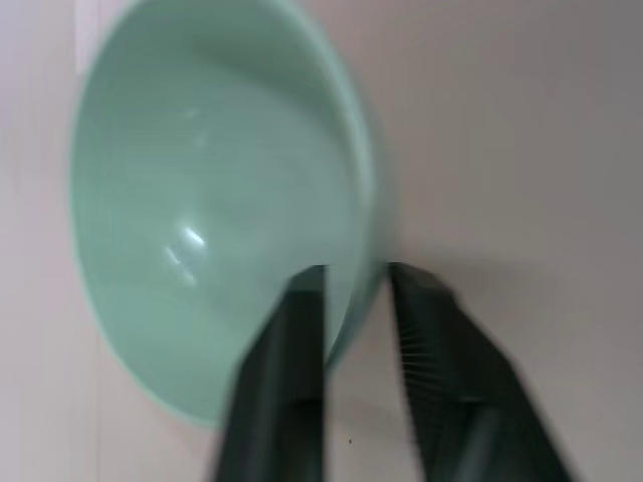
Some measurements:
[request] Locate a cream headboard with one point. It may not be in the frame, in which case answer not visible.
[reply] not visible
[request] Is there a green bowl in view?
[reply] yes
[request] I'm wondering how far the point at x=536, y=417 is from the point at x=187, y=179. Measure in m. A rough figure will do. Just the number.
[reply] 0.14
